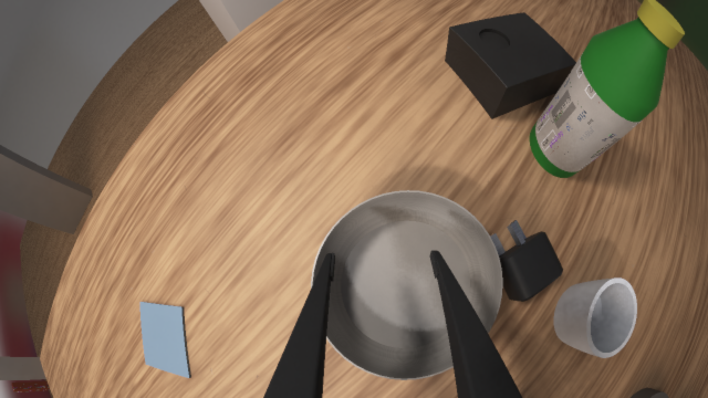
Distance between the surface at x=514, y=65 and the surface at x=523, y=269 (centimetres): 16.7
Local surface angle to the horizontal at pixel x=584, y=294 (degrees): 89
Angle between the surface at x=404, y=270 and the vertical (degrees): 90
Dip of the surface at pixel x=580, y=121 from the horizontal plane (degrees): 90
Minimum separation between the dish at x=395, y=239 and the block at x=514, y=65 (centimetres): 10.9
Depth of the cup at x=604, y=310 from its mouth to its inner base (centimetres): 4.1
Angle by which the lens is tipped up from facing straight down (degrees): 20
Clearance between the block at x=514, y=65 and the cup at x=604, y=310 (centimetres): 16.6
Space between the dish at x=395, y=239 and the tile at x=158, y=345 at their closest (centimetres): 15.9
